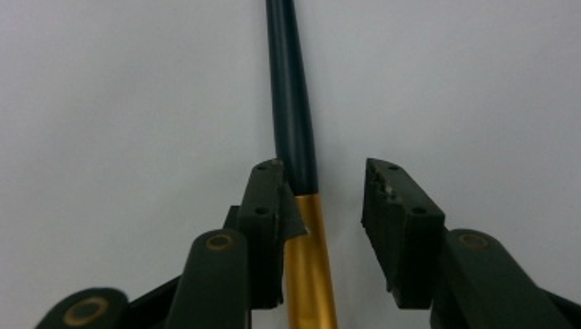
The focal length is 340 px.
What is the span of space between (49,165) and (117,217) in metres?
0.031

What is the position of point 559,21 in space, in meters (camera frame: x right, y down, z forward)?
(0.095, -0.051, 0.118)

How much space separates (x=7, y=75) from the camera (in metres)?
0.125

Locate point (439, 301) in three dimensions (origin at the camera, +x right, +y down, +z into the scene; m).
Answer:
(0.031, 0.028, 0.070)

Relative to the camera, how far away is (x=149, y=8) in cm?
12.4

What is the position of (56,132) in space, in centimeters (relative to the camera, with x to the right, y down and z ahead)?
(-8.4, -1.2, 12.4)

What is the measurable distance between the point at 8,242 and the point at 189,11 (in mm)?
105

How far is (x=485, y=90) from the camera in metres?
0.119

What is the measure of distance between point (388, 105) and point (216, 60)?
0.063 meters

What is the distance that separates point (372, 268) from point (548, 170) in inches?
2.78

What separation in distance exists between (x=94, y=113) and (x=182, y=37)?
0.042m

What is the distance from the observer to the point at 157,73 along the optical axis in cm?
12.3

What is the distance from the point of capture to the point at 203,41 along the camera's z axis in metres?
0.123

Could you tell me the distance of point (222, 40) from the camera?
0.402 feet

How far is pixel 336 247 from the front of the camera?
4.71 inches

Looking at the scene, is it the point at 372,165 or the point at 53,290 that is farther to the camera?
the point at 53,290

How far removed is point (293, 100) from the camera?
4.49 inches

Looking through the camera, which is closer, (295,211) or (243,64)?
(295,211)

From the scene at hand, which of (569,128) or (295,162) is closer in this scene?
(295,162)

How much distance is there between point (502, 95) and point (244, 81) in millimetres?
91

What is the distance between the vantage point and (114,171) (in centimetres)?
12.3
